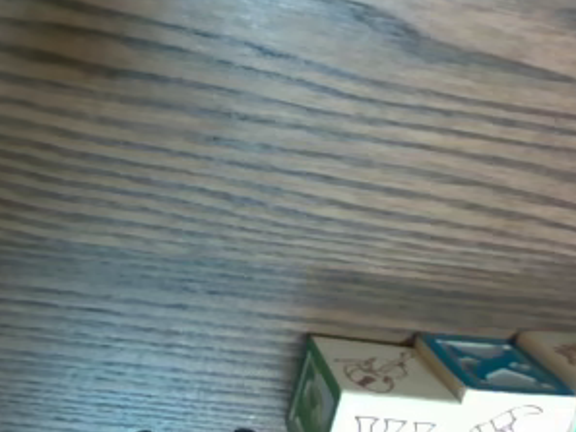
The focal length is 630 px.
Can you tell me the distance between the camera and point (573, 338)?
0.617 ft

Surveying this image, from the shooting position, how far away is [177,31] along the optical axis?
14.3 centimetres

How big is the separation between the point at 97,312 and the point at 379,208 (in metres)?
0.08

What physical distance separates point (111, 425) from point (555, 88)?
144 mm

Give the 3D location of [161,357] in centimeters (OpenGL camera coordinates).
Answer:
(-3.4, -3.8, -16.5)

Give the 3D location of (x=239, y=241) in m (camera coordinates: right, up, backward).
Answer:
(-0.013, -0.006, -0.161)

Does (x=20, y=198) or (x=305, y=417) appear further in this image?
(x=305, y=417)

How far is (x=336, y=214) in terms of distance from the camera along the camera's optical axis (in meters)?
0.17

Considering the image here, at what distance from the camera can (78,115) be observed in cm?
14.2

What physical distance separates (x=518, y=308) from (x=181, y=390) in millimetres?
96

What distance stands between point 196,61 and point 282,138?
2.8 cm

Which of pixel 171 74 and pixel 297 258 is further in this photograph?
pixel 297 258

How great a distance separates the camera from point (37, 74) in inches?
5.41

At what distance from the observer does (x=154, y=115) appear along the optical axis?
147 mm

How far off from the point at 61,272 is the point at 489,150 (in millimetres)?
112

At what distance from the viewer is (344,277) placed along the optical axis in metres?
0.17

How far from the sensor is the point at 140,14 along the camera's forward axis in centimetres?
14.0

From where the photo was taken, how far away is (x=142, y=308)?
16.0 centimetres

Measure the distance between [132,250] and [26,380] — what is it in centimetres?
4.7

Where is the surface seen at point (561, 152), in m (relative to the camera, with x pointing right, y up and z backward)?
(0.068, 0.016, -0.174)
